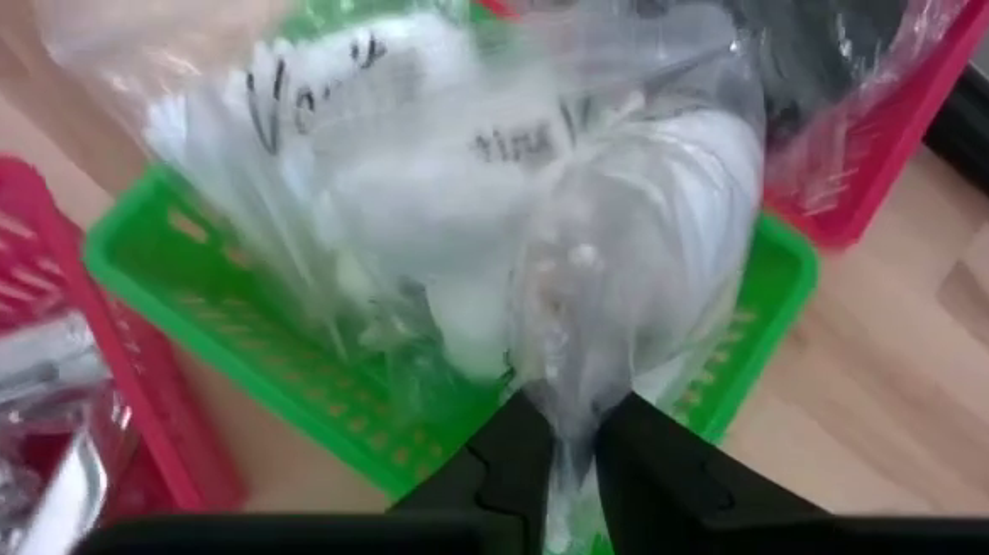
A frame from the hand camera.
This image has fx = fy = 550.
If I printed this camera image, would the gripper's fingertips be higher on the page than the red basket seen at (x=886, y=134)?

no

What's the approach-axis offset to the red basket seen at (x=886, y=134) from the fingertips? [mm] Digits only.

69

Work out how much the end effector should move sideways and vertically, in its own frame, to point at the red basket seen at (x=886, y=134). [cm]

right 9.5; up 4.8

